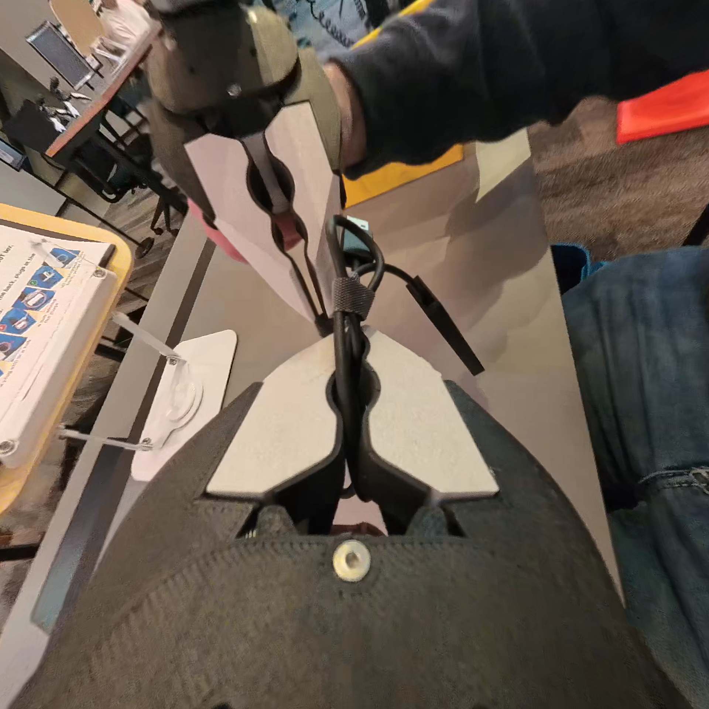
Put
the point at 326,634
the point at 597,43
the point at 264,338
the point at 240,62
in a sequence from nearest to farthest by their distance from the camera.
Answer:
1. the point at 326,634
2. the point at 240,62
3. the point at 597,43
4. the point at 264,338

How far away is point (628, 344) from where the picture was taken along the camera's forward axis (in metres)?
0.260

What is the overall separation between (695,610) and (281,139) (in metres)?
0.353

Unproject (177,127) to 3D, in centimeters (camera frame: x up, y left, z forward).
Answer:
(10.7, 8.3, 14.0)

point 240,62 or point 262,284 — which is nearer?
point 240,62

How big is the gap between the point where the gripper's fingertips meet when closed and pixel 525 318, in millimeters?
203

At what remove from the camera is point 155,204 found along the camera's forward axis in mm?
3336

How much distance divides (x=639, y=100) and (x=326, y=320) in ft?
5.184

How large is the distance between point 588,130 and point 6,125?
342.8 cm

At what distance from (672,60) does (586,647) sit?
35.1 centimetres

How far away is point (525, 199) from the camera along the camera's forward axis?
0.320m

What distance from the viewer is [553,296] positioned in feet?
0.875

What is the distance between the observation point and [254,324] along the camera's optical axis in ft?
1.498

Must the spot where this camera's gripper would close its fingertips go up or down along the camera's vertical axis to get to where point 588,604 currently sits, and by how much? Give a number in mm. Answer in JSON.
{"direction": "down", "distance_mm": 50}

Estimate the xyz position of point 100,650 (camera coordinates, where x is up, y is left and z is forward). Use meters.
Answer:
(-0.040, 0.034, 0.040)

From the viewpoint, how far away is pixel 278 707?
0.036m

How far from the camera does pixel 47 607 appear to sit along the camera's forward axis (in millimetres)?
419

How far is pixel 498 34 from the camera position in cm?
20.2

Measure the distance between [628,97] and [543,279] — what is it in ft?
0.479

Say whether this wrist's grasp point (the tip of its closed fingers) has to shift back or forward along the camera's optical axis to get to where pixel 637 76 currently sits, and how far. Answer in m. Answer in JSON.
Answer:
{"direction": "forward", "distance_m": 0.076}

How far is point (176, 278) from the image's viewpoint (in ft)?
2.151

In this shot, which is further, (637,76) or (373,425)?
(637,76)

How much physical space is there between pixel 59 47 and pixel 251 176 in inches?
146.57

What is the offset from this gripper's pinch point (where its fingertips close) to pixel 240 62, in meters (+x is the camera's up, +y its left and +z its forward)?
(0.128, 0.054, -0.002)

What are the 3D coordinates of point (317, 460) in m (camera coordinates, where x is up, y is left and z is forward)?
(-0.025, 0.009, 0.069)

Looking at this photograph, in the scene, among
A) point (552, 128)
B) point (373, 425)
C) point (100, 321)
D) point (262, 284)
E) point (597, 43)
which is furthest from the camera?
point (552, 128)

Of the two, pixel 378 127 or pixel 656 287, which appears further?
pixel 656 287
